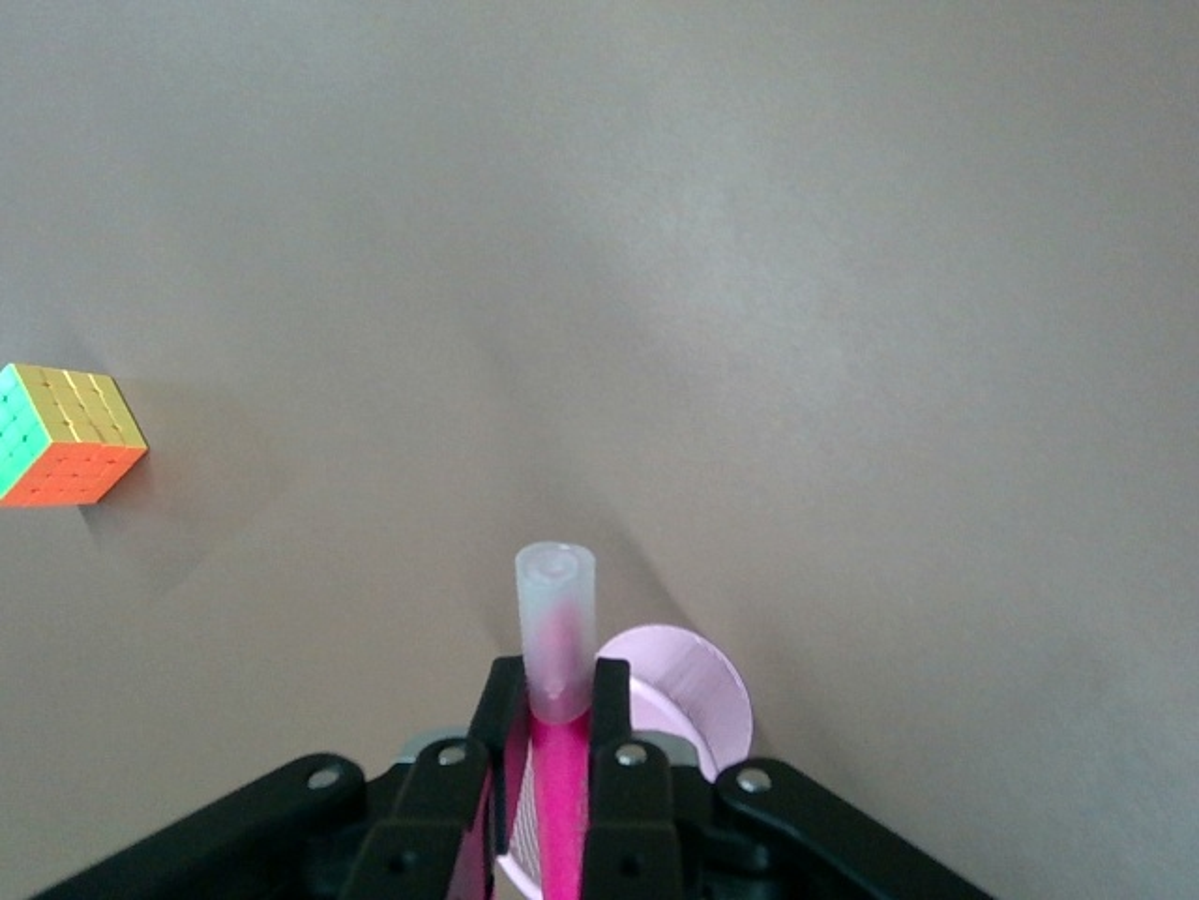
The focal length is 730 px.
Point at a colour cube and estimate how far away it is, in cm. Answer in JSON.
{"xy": [68, 430], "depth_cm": 40.4}
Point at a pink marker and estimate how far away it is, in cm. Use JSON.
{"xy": [555, 572], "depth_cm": 14.3}
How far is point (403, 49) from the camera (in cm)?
38.7
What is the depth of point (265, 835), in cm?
9.8
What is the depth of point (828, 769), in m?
0.30
